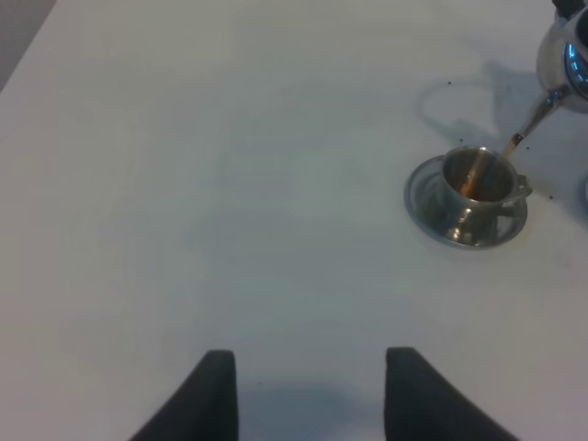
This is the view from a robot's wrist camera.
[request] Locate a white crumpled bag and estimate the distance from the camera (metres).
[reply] not in this picture
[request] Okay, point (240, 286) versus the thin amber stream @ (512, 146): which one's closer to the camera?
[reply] point (240, 286)
